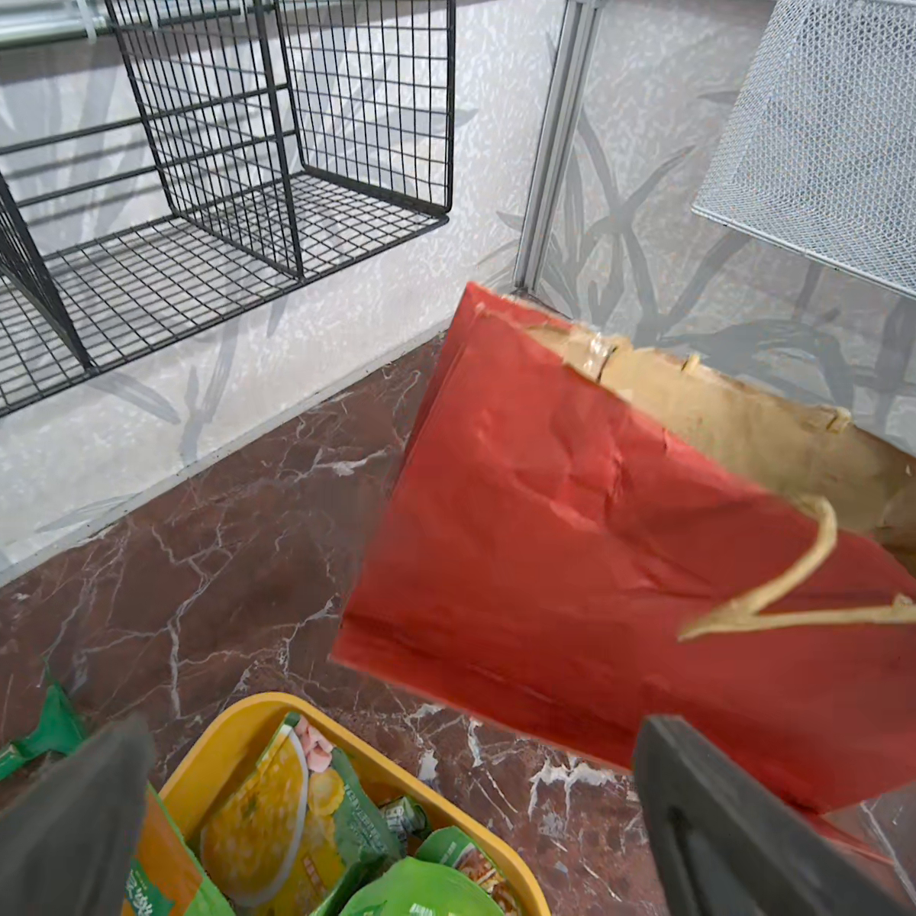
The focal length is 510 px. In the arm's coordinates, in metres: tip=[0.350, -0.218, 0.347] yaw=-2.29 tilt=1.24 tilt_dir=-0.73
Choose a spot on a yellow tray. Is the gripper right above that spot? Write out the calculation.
Yellow tray: pixel (227, 749)
Going straight down, the gripper lands at: (382, 893)
Gap right in the picture ≈ -0.108 m
Gap up in the picture ≈ 0.084 m
Picture right, in the arm's axes = (cos(yaw), sin(yaw)) = (cos(-2.29), sin(-2.29)) = (-0.659, -0.752)
Picture up, in the arm's axes = (-sin(yaw), cos(yaw)) = (0.752, -0.659)
Move = gap right · picture right + gap up · picture up = -0.108 · (-0.659, -0.752) + 0.084 · (0.752, -0.659) = (0.134, 0.026) m
New position = tip + move = (0.350, -0.218) + (0.134, 0.026) = (0.484, -0.192) m
Length of the move = √(0.134² + 0.026²) = 0.136 m
Lined up (within 0.02 m)? 0.136 ≥ 0.02, so no
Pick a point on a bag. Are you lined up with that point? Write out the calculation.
Bag: pixel (594, 517)
Going straight down, the gripper lands at: (382, 893)
Gap right in the picture ≈ 0.087 m
Gap up in the picture ≈ 0.100 m
Picture right, in the arm's axes = (cos(yaw), sin(yaw)) = (cos(-2.29), sin(-2.29)) = (-0.659, -0.752)
Picture up, in the arm's axes = (-sin(yaw), cos(yaw)) = (0.752, -0.659)
Move = gap right · picture right + gap up · picture up = 0.087 · (-0.659, -0.752) + 0.100 · (0.752, -0.659) = (0.018, -0.131) m
New position = tip + move = (0.350, -0.218) + (0.018, -0.131) = (0.368, -0.349) m
Length of the move = √(0.018² + (-0.131)²) = 0.132 m
Lined up (within 0.02 m)? 0.132 ≥ 0.02, so no
